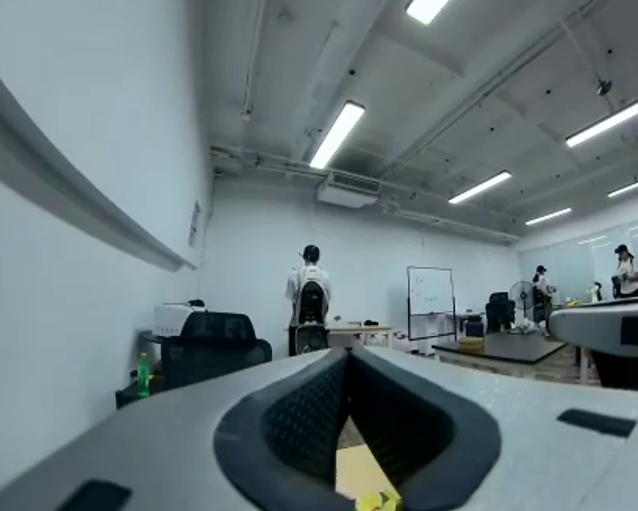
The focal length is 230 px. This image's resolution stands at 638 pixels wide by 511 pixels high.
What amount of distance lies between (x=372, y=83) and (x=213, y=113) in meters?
1.93

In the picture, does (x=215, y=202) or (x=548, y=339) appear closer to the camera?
(x=548, y=339)

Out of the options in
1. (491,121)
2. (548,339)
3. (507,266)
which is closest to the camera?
(548,339)

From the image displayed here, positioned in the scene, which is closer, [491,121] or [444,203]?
[491,121]

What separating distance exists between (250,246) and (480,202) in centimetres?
565.6

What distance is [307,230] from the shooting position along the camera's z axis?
14.020 ft

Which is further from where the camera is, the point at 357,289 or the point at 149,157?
the point at 357,289

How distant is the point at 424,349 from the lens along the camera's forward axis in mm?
4373

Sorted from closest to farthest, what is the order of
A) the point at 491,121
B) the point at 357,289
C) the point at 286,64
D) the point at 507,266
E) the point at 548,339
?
the point at 548,339 → the point at 286,64 → the point at 491,121 → the point at 357,289 → the point at 507,266

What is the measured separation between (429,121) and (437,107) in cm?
27.7

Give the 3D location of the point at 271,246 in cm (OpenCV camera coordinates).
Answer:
(-81.5, -15.4, 404.3)

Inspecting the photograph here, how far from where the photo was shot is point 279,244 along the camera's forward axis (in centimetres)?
408.4

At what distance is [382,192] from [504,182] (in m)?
3.18

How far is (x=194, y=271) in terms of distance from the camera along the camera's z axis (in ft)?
11.51

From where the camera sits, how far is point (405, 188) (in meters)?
3.85

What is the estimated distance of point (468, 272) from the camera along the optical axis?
541.2cm

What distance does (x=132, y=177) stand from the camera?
116.9 cm

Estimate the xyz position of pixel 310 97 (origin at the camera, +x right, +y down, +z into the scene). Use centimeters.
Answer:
(-12.9, -179.2, 237.3)

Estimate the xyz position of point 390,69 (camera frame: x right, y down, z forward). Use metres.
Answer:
(0.744, -2.030, 2.069)

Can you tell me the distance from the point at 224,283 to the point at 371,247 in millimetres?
2766

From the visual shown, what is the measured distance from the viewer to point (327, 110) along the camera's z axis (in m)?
2.71

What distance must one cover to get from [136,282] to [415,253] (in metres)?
4.83

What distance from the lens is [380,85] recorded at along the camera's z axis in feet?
7.54
